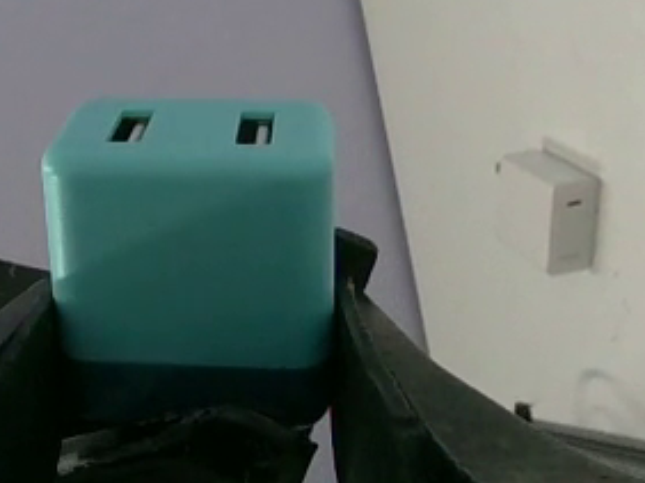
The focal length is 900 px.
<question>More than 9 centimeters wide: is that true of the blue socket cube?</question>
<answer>no</answer>
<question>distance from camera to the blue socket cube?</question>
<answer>12.1 centimeters</answer>
